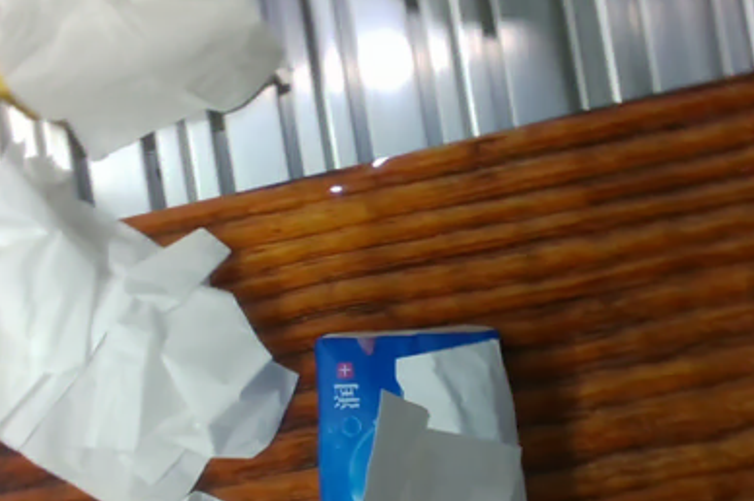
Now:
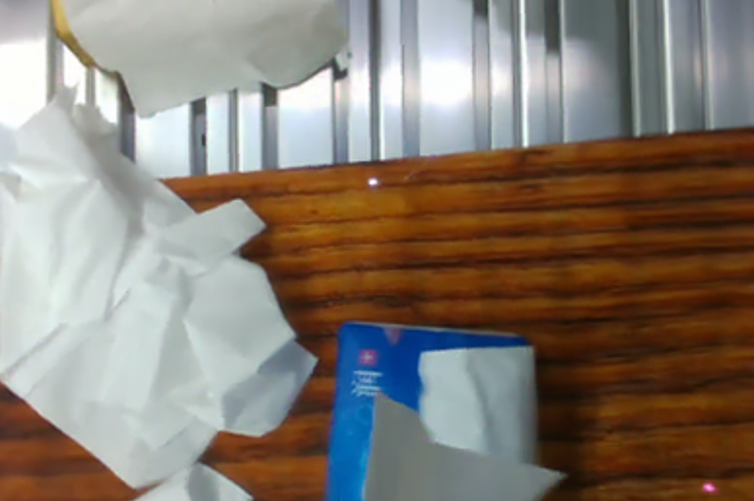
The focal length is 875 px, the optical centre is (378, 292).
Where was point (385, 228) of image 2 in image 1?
[349, 237]
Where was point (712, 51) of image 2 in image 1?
[646, 11]
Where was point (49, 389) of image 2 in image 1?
[43, 438]
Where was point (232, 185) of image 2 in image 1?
[193, 215]
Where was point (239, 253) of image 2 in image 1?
[209, 282]
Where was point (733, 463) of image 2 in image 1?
[719, 425]
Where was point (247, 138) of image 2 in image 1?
[201, 166]
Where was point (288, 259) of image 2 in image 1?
[258, 280]
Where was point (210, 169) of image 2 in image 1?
[169, 202]
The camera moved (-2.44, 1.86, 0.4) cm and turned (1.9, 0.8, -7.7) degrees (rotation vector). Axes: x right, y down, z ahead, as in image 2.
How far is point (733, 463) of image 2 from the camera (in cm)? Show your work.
Same point in image 1: (719, 425)
Lens distortion: small
With the camera's turn undone = (719, 425) rotated by (-1.9, -0.8, 7.7) degrees = (684, 498)
Disparity in x = 684 - 733 = -49 px
Pixels from centre = 684 - 378 = 306 px
Depth = (focal length · move right - pixels from centre · move ahead) / disparity = (875 · (-2.44) - 306 · 0.4) / (-49) = (-2135 - 122.4) / (-49) = -2257.4 / (-49) = 46.1 cm
